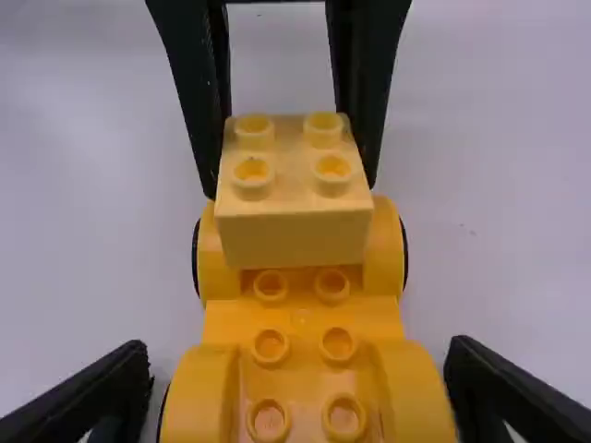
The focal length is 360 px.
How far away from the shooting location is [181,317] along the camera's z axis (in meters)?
0.117

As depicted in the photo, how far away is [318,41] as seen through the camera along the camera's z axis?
0.250m

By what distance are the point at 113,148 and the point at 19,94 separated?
90 mm

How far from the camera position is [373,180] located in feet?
0.308

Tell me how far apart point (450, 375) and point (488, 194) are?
89 millimetres

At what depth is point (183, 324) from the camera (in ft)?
0.380

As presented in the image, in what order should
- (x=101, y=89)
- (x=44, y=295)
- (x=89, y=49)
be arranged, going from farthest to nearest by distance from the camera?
(x=89, y=49), (x=101, y=89), (x=44, y=295)

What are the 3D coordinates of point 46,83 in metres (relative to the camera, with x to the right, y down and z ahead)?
(-0.153, -0.087, 0.219)

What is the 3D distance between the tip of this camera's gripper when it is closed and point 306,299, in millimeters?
15

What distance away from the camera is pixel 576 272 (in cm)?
12.6

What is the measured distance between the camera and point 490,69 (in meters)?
0.221

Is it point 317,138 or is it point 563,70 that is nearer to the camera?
point 317,138

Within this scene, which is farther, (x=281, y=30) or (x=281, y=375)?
(x=281, y=30)

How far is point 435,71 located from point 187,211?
0.173 meters

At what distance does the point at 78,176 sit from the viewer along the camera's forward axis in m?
0.163

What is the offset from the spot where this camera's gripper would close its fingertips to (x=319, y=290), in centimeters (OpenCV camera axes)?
(0.5, -1.8, 0.1)

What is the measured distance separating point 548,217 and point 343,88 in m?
0.101

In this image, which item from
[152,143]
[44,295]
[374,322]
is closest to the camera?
[374,322]

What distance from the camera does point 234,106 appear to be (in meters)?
0.198

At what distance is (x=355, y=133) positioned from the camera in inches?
3.42

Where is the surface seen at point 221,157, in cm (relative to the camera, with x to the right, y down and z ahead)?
(-1.7, -1.6, 8.4)

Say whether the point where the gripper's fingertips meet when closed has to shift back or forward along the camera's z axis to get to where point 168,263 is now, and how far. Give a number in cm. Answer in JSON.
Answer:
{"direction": "forward", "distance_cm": 3.6}

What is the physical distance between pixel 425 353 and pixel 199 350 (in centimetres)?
5.0

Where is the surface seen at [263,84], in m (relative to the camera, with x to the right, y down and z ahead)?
(-0.019, -0.083, 0.213)

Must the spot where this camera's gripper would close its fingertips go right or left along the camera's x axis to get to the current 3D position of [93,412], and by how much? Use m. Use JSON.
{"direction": "left", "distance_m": 0.040}
